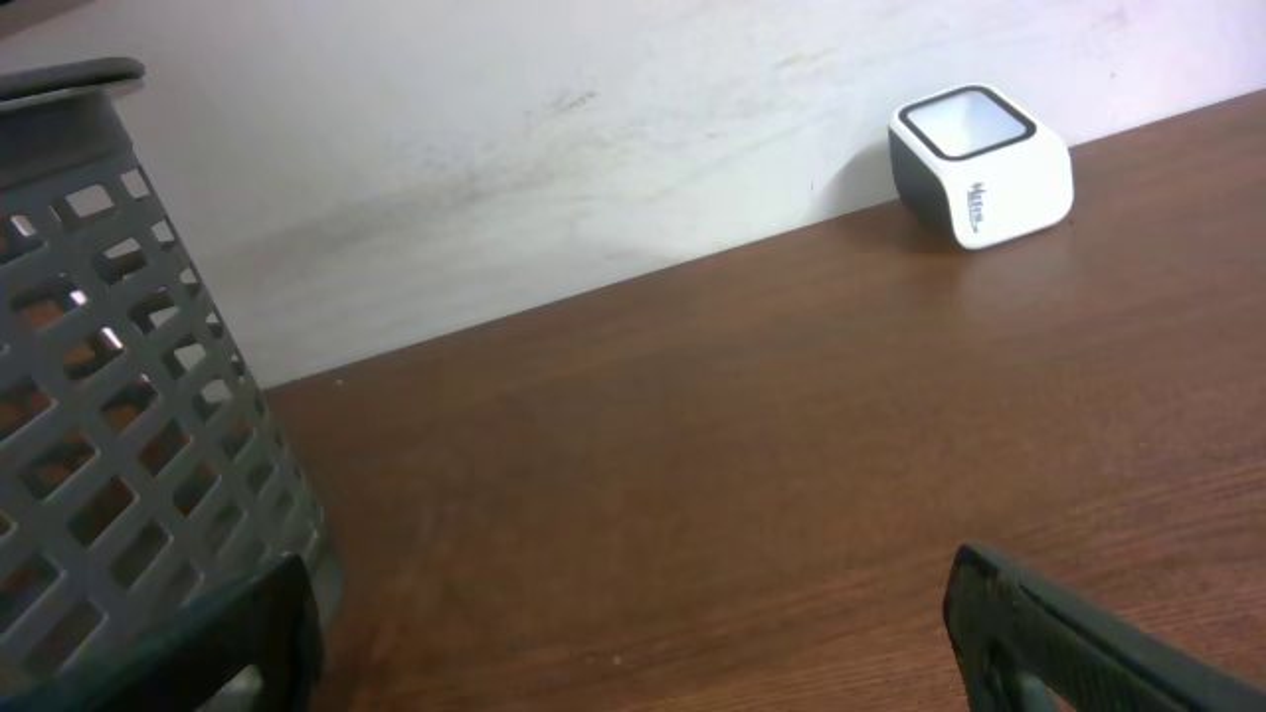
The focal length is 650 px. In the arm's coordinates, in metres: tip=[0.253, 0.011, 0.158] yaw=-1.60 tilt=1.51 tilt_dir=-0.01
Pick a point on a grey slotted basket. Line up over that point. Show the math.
Grey slotted basket: pixel (155, 493)
Spot straight below the gripper: below the image
Gap right in the image ~ -0.216 m
Gap up in the image ~ 0.131 m
Image right, in the arm's axes = (cos(yaw), sin(yaw)) = (cos(-1.60), sin(-1.60)) = (-0.029, -1.000)
Image up, in the arm's axes = (-sin(yaw), cos(yaw)) = (1.000, -0.029)
Move = gap right * image right + gap up * image up = -0.216 * (-0.029, -1.000) + 0.131 * (1.000, -0.029) = (0.137, 0.212) m
Target = tip + move = (0.253, 0.011) + (0.137, 0.212) = (0.390, 0.223) m
Length of the move = sqrt(0.137**2 + 0.212**2) = 0.252 m
Lined up before moving (within 0.02 m)? 0.252 >= 0.02, so no
